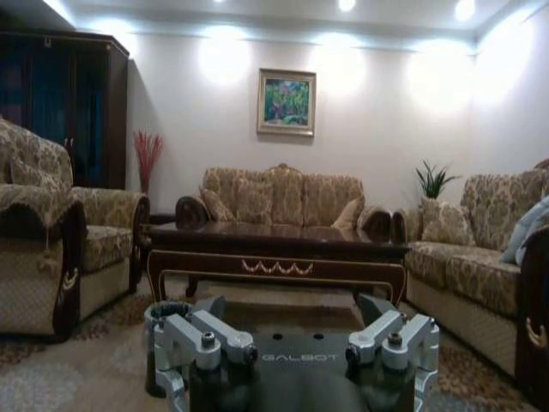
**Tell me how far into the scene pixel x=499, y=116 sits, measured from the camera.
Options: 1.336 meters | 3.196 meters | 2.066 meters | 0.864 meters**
3.196 meters

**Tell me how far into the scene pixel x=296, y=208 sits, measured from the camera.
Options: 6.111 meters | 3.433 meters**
3.433 meters

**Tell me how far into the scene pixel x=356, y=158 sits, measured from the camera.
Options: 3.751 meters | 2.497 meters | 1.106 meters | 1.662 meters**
3.751 meters

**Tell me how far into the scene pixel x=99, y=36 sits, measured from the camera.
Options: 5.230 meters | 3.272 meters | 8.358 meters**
3.272 meters

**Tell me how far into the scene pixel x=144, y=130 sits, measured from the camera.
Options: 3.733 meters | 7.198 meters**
3.733 meters

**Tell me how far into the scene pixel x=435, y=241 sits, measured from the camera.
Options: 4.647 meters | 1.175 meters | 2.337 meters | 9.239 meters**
2.337 meters

